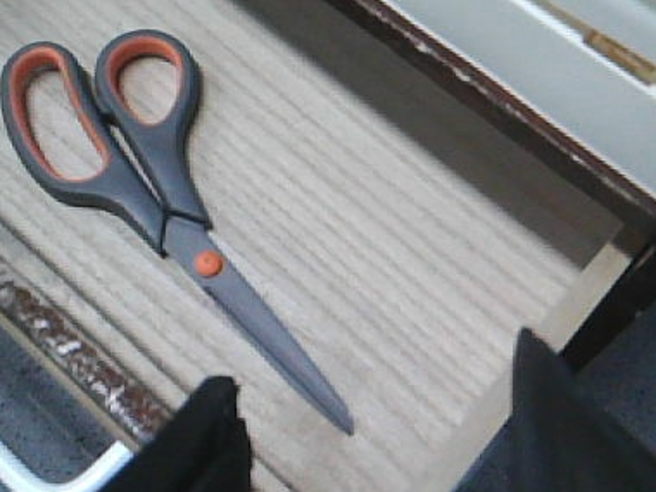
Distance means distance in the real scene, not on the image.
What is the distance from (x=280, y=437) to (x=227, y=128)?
125 millimetres

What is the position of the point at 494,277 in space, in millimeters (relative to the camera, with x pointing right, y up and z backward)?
(63, -12, -320)

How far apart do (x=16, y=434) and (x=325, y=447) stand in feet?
0.609

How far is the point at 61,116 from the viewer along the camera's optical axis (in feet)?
1.108

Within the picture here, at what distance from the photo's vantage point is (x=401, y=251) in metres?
0.323

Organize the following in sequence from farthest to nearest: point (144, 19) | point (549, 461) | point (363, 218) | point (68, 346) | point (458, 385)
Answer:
point (144, 19) > point (363, 218) > point (458, 385) > point (68, 346) > point (549, 461)

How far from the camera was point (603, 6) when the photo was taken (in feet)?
0.682

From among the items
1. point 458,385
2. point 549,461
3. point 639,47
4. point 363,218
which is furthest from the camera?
point 363,218

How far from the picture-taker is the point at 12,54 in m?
0.337

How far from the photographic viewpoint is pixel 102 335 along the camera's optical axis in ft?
0.848

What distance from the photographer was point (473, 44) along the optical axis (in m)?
0.250

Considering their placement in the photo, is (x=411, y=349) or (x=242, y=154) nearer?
(x=411, y=349)

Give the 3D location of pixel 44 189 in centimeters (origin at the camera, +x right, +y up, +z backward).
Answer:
(-10.5, 2.1, -32.1)

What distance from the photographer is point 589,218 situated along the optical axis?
1.083 ft

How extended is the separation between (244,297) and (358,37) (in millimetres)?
128

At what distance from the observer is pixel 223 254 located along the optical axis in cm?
31.5

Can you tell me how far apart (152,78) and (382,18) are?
12.4 cm

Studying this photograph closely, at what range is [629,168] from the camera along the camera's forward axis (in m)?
0.238

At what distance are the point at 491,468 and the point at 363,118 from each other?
0.186 metres

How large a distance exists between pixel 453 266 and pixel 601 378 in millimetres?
164

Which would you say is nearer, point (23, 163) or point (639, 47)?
point (639, 47)

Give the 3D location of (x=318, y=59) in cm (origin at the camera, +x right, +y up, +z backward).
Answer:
(-0.4, 7.9, -35.6)

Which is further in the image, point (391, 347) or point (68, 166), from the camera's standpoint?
point (68, 166)
